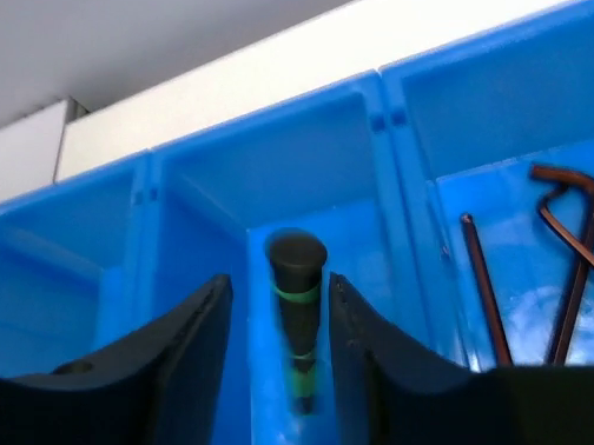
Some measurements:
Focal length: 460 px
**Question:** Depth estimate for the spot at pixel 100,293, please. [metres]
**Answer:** 0.416 m

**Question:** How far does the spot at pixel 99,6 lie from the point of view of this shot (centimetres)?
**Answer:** 47.7 cm

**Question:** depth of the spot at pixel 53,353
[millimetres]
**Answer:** 356 mm

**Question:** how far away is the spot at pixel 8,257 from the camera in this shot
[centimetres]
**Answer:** 34.6 cm

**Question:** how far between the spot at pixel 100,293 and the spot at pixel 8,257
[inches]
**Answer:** 3.5 in

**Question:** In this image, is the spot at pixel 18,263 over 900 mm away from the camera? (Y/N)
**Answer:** N

